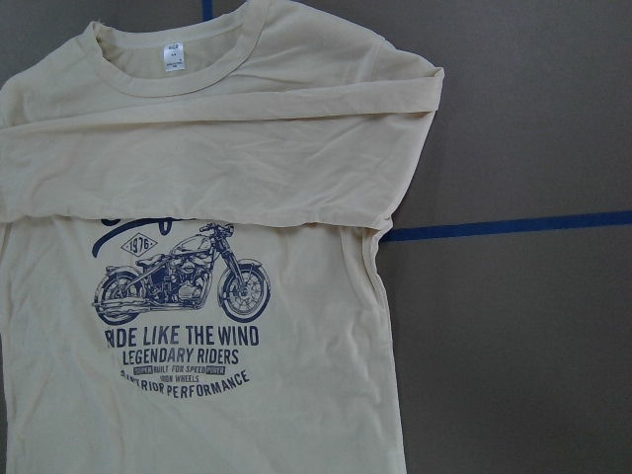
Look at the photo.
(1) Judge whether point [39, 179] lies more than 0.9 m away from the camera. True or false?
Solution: false
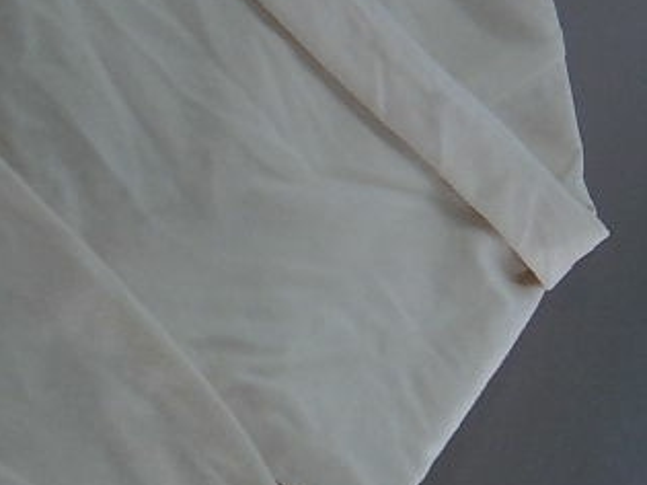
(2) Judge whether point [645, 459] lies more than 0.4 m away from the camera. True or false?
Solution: false
